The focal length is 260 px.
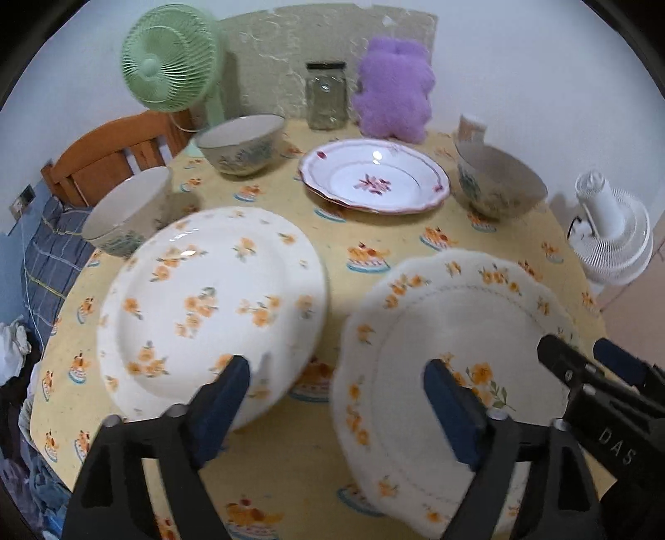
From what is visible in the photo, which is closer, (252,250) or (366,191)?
(252,250)

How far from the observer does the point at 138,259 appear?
0.635 ft

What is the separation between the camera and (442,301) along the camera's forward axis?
18.6 cm

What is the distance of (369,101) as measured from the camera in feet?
1.147

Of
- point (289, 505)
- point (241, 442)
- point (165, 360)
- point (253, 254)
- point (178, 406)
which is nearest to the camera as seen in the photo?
point (178, 406)

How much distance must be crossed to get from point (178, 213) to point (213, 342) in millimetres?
208

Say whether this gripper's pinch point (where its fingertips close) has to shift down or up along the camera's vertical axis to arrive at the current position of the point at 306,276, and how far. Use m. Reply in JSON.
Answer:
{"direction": "up", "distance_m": 0.045}

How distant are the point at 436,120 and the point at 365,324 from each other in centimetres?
51.5

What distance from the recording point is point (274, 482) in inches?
5.03

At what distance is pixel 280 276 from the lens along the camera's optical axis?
0.621 feet

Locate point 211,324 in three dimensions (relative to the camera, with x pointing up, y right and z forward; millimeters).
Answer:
(-27, -99, 188)

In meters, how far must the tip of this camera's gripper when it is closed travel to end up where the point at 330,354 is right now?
0.052

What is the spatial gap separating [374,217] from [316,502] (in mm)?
263

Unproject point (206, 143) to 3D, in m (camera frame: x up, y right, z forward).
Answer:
(0.207, -0.180, 0.283)

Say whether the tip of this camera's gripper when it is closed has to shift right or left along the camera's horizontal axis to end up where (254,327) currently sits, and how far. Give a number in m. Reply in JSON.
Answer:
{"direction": "left", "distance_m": 0.059}

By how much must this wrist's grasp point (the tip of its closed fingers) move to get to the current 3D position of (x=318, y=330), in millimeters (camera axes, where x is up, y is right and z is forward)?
(10, -10, 26)

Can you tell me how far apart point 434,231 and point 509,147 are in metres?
0.451

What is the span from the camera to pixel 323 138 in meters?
0.392

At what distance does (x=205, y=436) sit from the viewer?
63mm

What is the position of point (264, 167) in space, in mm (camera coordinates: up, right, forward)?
(180, -104, 334)

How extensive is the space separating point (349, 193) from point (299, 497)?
0.968 ft

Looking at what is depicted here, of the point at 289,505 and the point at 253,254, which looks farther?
the point at 253,254

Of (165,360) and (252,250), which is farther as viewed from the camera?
(252,250)

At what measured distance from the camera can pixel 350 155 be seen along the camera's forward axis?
1.043 feet

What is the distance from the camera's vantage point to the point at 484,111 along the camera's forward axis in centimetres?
38.4

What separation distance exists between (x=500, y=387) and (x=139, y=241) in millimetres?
345

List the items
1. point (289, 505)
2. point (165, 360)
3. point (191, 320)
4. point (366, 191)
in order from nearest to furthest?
point (289, 505)
point (165, 360)
point (191, 320)
point (366, 191)
